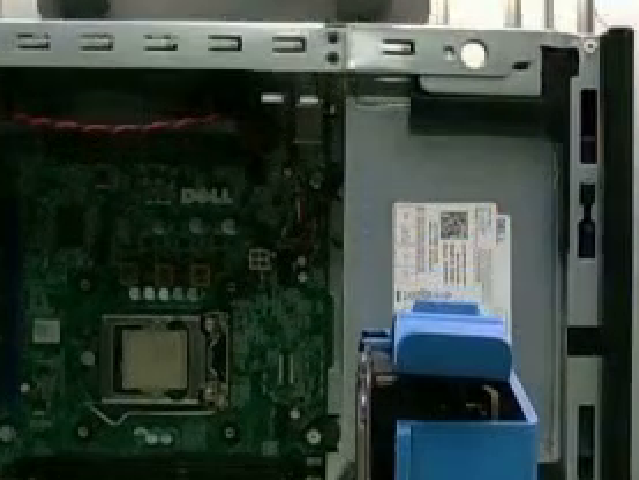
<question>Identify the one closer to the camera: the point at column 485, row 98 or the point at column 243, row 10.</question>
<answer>point at column 485, row 98</answer>
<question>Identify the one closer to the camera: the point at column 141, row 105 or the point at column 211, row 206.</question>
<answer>point at column 141, row 105</answer>
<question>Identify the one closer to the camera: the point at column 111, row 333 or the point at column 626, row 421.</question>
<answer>point at column 626, row 421</answer>
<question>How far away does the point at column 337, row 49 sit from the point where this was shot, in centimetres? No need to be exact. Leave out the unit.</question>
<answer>32</answer>
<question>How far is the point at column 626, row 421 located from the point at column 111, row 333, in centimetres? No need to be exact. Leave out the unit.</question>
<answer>26</answer>
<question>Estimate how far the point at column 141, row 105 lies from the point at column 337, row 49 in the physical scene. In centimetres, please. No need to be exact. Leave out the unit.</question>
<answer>7</answer>
